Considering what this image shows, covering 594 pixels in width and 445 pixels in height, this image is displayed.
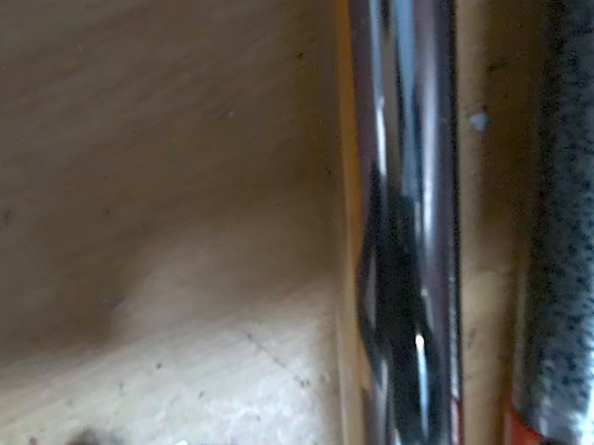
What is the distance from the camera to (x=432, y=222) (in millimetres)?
90

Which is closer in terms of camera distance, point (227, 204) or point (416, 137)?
point (416, 137)

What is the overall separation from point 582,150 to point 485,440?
6.6 centimetres

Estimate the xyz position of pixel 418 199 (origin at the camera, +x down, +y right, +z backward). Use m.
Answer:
(-0.004, 0.018, -0.088)

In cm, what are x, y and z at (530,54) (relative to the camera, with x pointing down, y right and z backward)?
(-3.0, 4.4, -10.9)

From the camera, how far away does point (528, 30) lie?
108 millimetres

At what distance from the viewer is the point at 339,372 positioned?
0.11 meters

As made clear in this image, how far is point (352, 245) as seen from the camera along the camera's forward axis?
93 mm

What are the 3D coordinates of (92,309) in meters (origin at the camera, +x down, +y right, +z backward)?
(0.014, -0.036, -0.109)

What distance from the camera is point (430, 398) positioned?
0.10 metres

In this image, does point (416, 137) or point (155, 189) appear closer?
point (416, 137)

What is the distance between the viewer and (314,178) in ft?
0.36

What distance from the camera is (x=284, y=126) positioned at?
0.345 ft

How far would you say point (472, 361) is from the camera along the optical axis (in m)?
0.13

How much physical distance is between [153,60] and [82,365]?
0.05 meters

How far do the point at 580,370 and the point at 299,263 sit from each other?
2.03 inches

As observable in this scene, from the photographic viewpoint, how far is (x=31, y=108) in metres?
0.10

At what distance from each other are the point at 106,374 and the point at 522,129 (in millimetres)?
88

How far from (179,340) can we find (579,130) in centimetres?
7.7

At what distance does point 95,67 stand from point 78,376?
0.170ft
